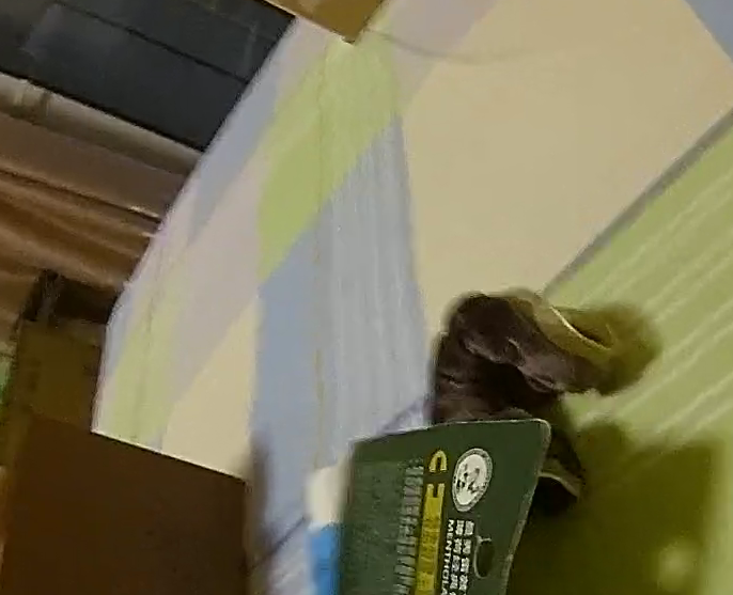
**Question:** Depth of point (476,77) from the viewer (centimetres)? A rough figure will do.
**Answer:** roughly 31 centimetres

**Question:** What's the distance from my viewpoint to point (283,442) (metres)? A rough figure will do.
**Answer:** roughly 0.34 metres

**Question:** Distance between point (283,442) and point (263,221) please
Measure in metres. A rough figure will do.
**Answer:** roughly 0.17 metres

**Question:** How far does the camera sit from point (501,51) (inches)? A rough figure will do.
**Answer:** roughly 12 inches

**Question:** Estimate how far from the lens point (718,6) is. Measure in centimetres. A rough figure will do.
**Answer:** roughly 21 centimetres

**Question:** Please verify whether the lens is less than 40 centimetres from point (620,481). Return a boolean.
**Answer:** true

